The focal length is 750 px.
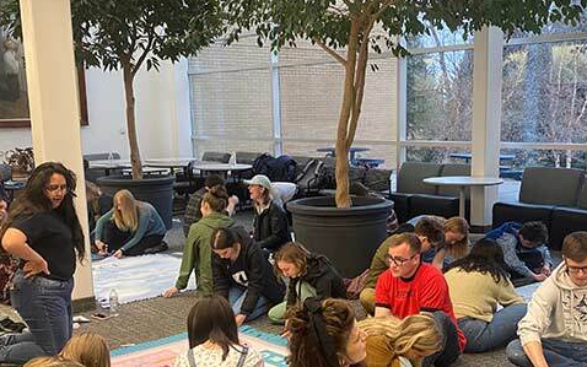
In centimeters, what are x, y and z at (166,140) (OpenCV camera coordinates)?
(-255, -86, 1540)

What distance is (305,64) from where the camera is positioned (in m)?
12.7

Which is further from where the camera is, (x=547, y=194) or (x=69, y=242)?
(x=547, y=194)

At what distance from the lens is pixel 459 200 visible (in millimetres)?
8779

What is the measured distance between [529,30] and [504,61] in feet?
10.5

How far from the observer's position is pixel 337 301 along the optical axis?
2.62m

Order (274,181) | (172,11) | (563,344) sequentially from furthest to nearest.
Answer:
(274,181) > (172,11) > (563,344)

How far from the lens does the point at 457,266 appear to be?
4.95m

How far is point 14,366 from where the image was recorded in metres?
4.80

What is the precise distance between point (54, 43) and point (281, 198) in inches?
145

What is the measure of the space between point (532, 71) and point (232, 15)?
178 inches

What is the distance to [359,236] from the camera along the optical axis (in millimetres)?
6516

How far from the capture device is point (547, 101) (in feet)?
30.4

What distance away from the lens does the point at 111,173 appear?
12.7 meters

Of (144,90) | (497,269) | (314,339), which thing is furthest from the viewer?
(144,90)

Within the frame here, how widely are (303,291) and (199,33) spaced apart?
4042 millimetres

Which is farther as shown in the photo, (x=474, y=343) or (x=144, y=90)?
(x=144, y=90)

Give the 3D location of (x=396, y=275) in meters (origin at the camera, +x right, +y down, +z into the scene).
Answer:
(0.60, 0.53, 4.33)

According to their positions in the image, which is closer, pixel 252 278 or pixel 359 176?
pixel 252 278

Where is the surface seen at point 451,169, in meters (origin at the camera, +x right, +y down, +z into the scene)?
(2.07, -0.18, 9.84)

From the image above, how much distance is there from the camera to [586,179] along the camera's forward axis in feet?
27.3

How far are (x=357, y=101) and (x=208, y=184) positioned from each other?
1564mm

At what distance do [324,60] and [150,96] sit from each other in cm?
447
